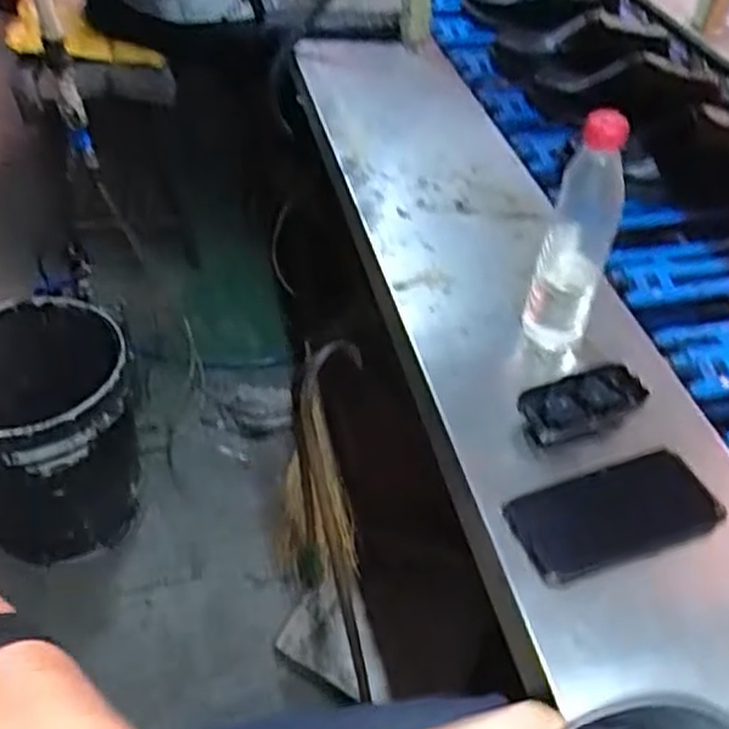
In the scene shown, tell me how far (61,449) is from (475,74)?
894 mm

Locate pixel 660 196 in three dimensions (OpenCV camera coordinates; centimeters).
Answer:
(39.2, -22.3, 105.3)

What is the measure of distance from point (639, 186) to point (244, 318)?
1.097 metres

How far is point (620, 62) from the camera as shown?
1.176m

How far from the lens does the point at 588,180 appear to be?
2.205 ft

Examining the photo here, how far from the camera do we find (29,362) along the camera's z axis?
1.351m

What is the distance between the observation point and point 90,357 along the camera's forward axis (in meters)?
1.364

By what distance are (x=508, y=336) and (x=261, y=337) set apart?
118.6 centimetres

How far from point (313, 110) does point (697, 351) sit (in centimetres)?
67.9

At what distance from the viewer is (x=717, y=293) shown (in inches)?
36.53

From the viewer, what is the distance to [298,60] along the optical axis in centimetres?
125.2

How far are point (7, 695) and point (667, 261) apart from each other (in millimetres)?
890

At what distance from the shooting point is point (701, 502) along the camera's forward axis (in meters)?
0.637

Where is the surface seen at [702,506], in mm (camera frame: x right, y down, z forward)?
(271, 114, 634)

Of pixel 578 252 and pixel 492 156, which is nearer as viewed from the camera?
pixel 578 252

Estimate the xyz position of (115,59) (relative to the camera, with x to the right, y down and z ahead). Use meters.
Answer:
(-0.534, -0.654, 1.703)

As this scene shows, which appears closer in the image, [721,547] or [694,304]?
[721,547]

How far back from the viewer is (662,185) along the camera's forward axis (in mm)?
1060

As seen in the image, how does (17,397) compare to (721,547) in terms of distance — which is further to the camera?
(17,397)

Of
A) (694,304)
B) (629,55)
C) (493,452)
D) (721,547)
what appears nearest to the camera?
(721,547)

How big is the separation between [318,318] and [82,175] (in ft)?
2.160

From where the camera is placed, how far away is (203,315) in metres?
1.942

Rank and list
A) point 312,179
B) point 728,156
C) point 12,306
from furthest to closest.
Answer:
point 312,179 → point 12,306 → point 728,156
